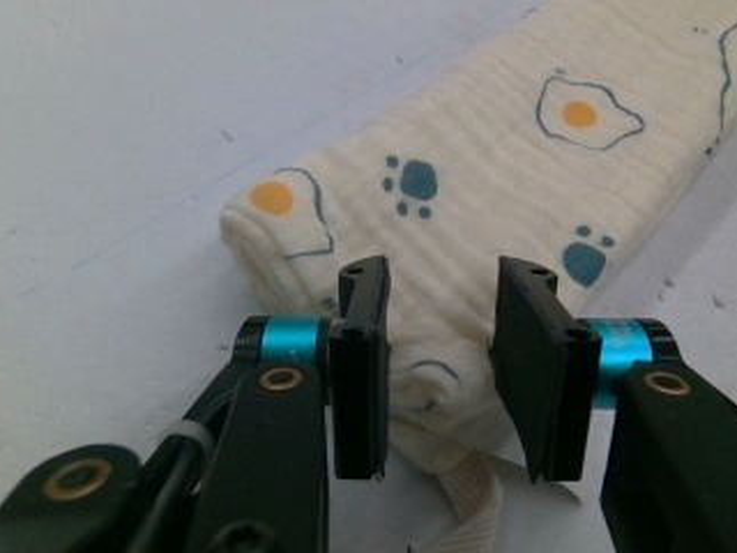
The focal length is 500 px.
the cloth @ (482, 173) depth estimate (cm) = 11
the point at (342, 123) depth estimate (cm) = 16
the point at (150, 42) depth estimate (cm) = 17
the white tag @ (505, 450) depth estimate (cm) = 10
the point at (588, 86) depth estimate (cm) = 14
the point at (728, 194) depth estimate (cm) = 15
